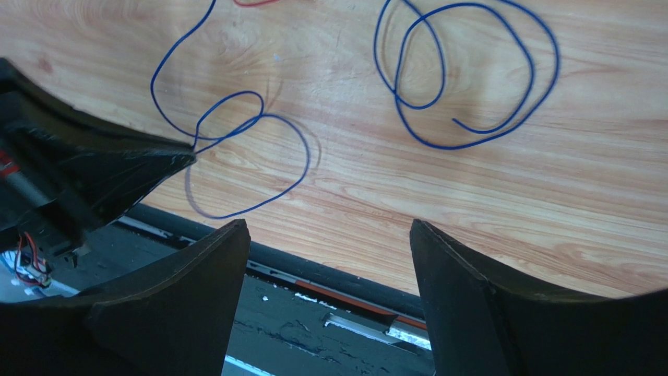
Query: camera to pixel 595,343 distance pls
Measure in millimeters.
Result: 49 mm.
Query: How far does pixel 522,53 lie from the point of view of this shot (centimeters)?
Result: 19.2 cm.
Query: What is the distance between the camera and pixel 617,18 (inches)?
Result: 6.8 in.
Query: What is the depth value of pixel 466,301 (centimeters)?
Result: 8.7 cm.
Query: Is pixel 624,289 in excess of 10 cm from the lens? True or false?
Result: True.
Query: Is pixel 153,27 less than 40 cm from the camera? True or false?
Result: True.
